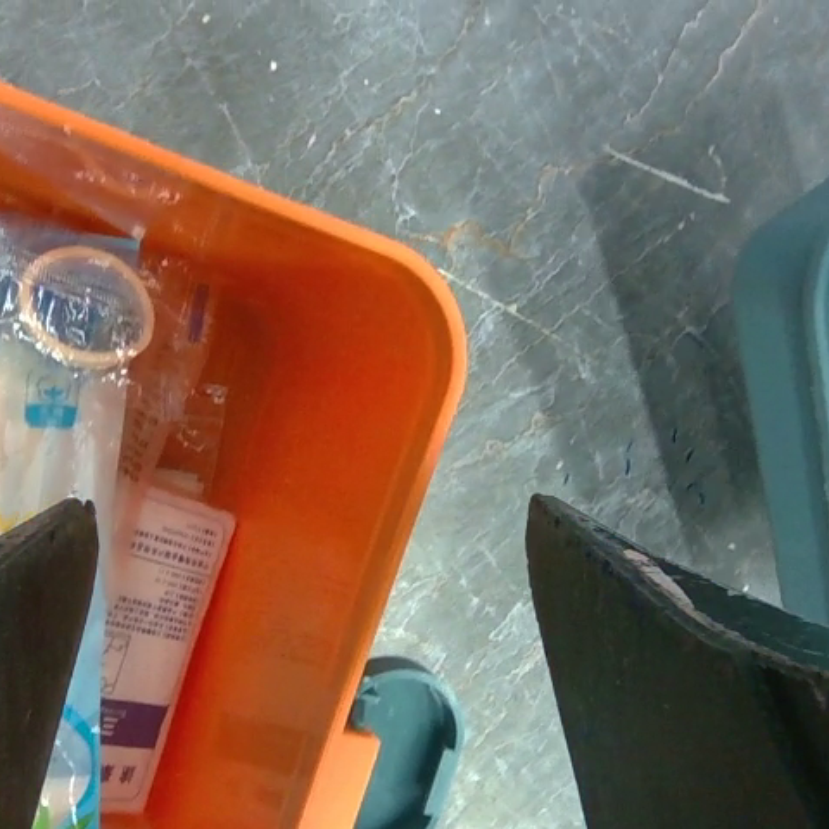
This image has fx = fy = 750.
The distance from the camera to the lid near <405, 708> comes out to 173 mm.
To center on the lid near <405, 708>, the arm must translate right.
